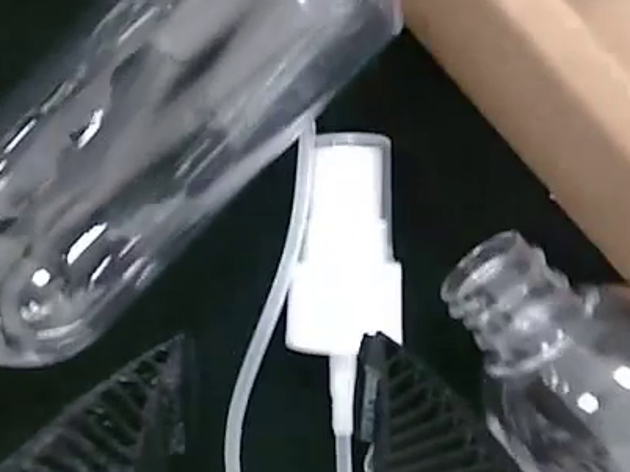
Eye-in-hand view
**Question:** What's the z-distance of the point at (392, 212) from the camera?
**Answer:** approx. 6.0 inches

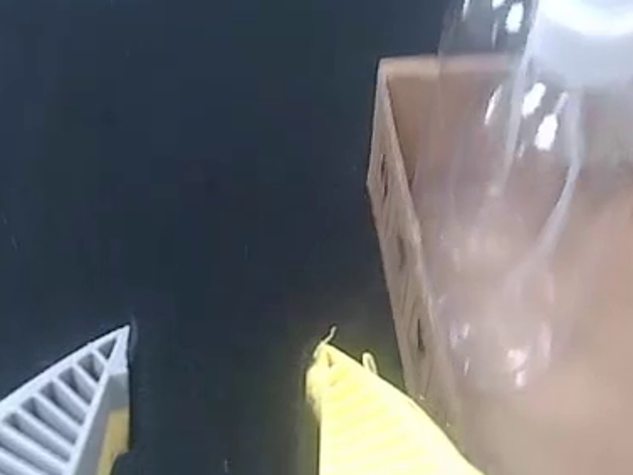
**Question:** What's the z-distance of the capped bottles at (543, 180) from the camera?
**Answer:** approx. 7.4 inches

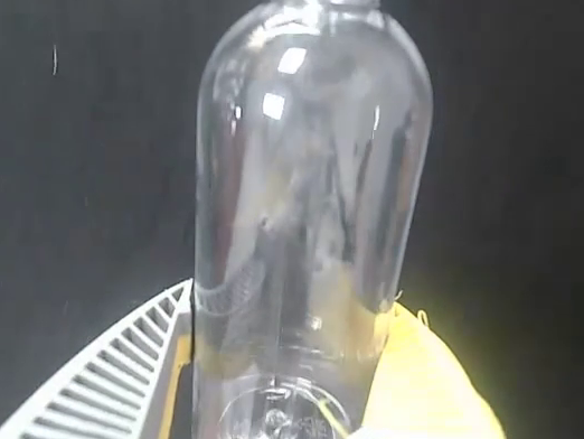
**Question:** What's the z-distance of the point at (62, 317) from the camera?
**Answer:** approx. 11.9 inches

